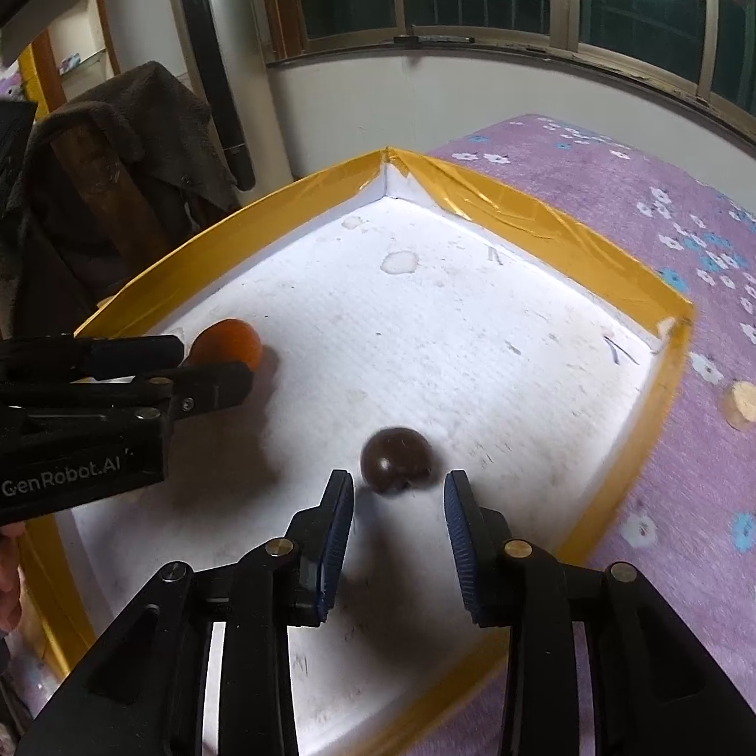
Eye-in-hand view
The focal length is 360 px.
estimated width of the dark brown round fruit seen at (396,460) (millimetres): 26
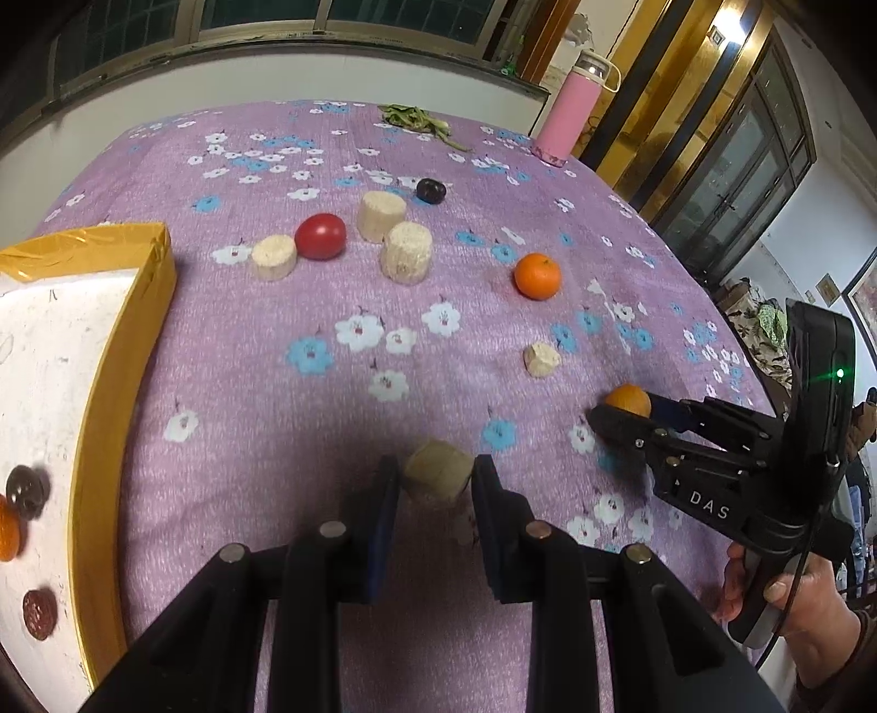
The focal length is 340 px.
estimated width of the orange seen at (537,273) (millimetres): 34
